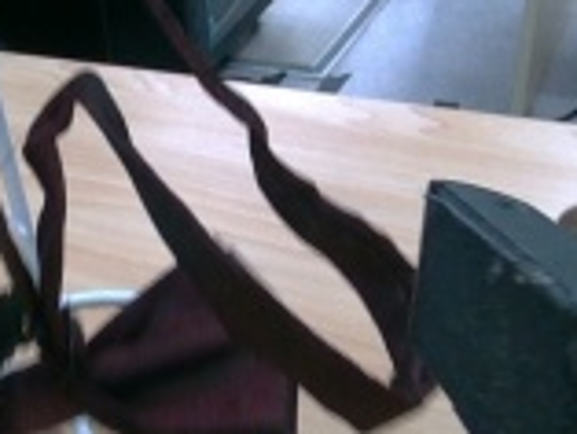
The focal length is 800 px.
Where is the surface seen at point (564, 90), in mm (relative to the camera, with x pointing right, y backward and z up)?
(538, -1720, 256)

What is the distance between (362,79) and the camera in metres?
1.811

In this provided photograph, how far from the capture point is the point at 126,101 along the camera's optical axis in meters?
0.472

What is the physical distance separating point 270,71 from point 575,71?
0.628m

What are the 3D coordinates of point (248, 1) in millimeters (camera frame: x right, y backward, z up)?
(-104, -1962, 527)

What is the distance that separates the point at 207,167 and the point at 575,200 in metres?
0.169

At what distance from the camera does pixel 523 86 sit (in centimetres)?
158.2

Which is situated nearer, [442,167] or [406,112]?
[442,167]

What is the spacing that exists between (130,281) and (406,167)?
147 millimetres

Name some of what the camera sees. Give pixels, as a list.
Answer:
- bow (181, 373)
- strap (170, 215)

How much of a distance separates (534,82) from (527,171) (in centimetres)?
131.6

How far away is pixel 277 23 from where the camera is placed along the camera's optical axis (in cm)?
207.6

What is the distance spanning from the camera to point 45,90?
0.488 m

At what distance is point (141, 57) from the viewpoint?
1563 millimetres

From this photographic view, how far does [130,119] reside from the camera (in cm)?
45.3

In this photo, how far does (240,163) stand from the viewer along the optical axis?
413 mm
